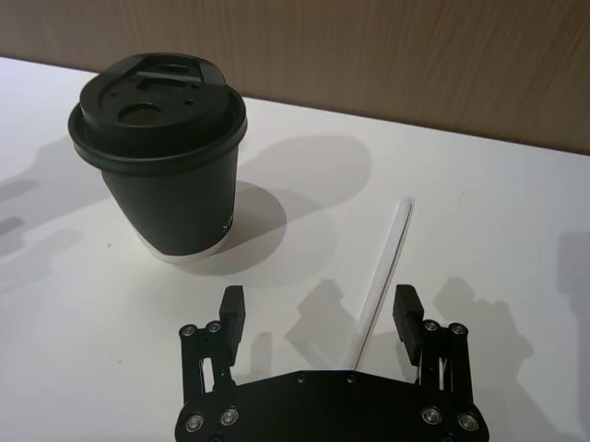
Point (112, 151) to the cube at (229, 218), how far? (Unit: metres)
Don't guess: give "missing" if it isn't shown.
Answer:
missing
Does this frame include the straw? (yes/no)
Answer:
yes
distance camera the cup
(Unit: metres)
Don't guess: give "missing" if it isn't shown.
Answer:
0.166
